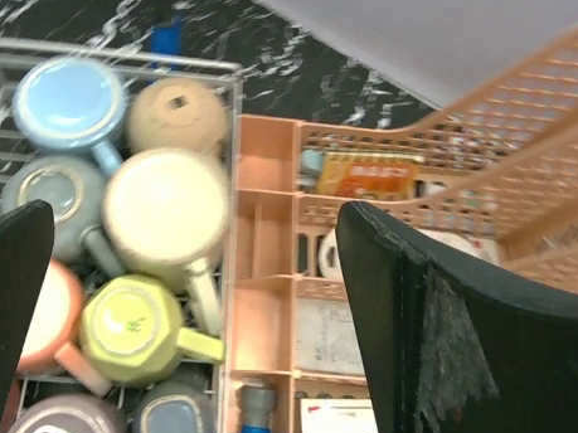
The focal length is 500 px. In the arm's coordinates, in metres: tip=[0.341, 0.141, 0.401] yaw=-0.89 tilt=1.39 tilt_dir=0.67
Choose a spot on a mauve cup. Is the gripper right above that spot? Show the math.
Mauve cup: at (68, 422)
Where the gripper would land: (186, 340)
Error right in the image ≈ -0.081 m
Error up in the image ≈ -0.054 m
Image right, in the arm's axes = (cos(yaw), sin(yaw)) = (cos(-0.89), sin(-0.89)) = (0.629, -0.777)
Image up, in the arm's axes = (-sin(yaw), cos(yaw)) = (0.777, 0.629)
Move = error right × image right + error up × image up = -0.081 × (0.629, -0.777) + (-0.054) × (0.777, 0.629) = (-0.093, 0.029) m
Goal = tip + move = (0.341, 0.141) + (-0.093, 0.029) = (0.248, 0.170) m
Distance to move = √((-0.093)² + 0.029²) = 0.097 m
Lined up (within 0.02 m)? 0.097 ≥ 0.02, so no
